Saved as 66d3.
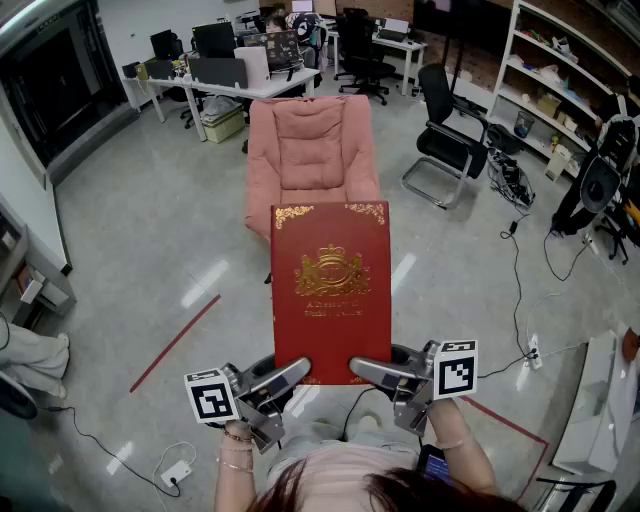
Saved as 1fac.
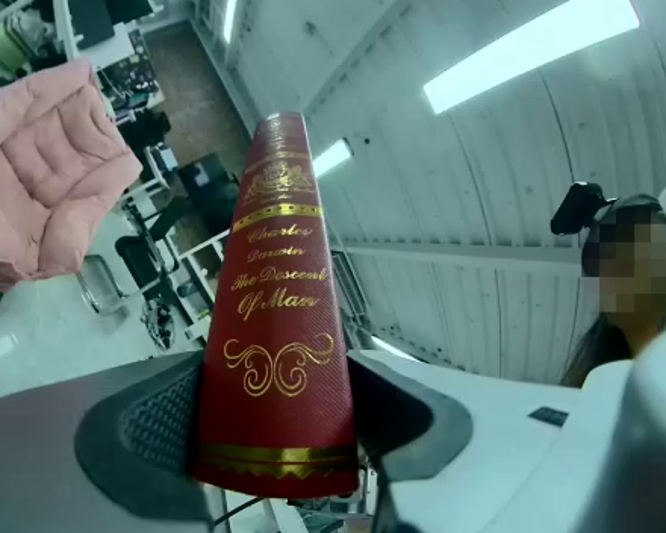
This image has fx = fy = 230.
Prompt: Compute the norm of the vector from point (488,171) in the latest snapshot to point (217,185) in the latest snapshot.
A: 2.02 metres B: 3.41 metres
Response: B

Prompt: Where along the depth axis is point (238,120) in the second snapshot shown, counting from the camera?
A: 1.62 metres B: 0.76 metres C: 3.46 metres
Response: C

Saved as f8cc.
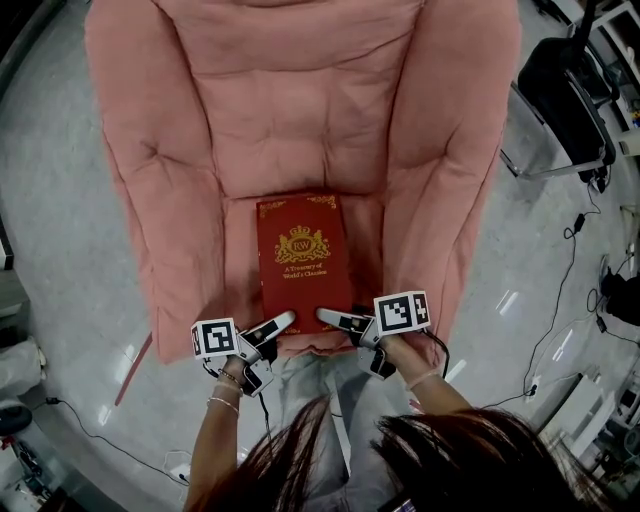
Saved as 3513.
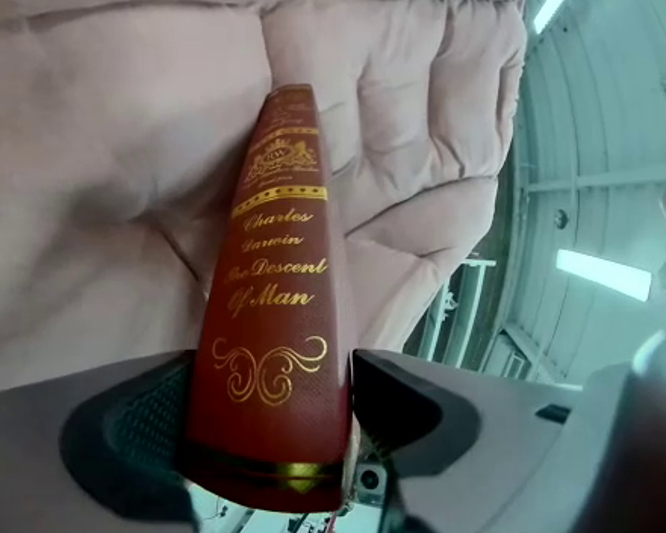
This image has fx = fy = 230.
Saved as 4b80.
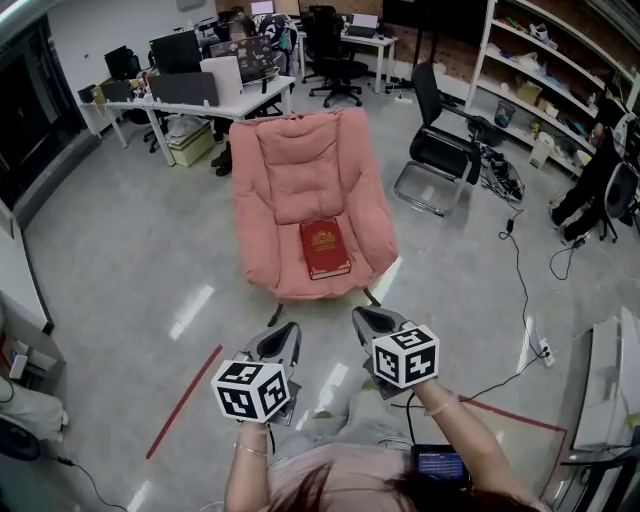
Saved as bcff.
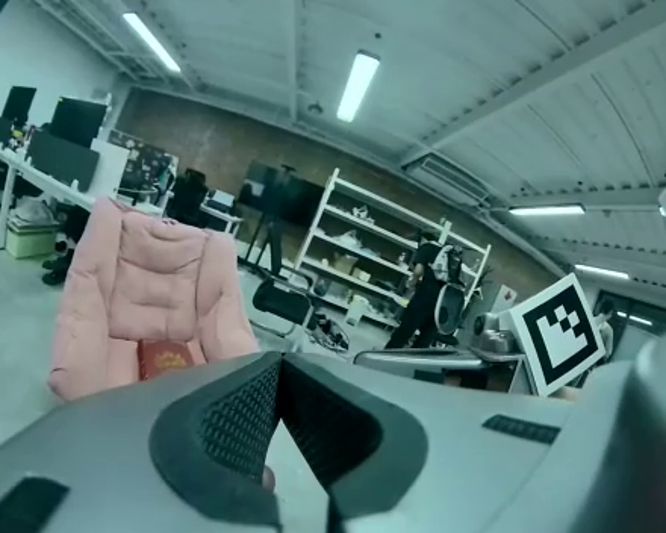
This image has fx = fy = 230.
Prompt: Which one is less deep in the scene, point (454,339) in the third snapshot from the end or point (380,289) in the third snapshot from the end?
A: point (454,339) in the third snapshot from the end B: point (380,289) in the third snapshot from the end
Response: B

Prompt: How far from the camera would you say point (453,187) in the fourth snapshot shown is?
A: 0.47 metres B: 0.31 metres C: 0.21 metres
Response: A

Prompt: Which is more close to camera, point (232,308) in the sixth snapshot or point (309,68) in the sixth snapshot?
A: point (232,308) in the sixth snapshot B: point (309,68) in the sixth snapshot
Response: A

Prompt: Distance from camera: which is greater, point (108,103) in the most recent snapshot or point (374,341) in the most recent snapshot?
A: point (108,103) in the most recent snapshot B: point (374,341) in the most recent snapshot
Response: B

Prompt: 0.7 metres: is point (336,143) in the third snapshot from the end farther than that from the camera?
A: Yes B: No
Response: B

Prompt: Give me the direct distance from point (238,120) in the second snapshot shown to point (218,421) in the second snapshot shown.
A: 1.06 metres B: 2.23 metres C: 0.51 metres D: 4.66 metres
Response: D

